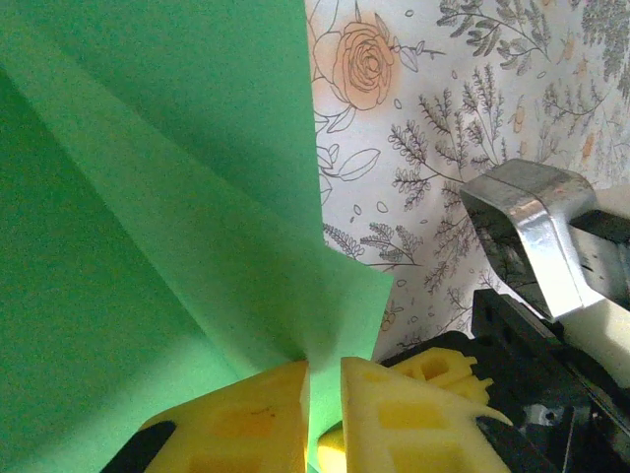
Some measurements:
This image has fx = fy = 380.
[request] In terms of depth, which comes first from the camera: the spot at (x=326, y=285) or the spot at (x=356, y=104)?
[reply] The spot at (x=326, y=285)
[request] distance camera the spot at (x=208, y=47)
[reply] 8.0 cm
[request] Which one is farther, camera-wise: the spot at (x=174, y=365) or the spot at (x=432, y=340)?
[reply] The spot at (x=432, y=340)
[request] What is the distance between the camera and the spot at (x=530, y=189)?
[reply] 10.8 cm
[request] what's the real distance the spot at (x=326, y=285) to the spot at (x=356, y=104)
[reply] 6.0 cm
[request] In this picture, how far from the camera is the spot at (x=283, y=331)?
[reply] 9.9 cm
[request] Estimate the real-world distance between the spot at (x=432, y=340) and the spot at (x=208, y=47).
[reply] 13.3 cm
[request] Please give distance of the spot at (x=283, y=331) from the spot at (x=530, y=189).
[reply] 7.9 cm
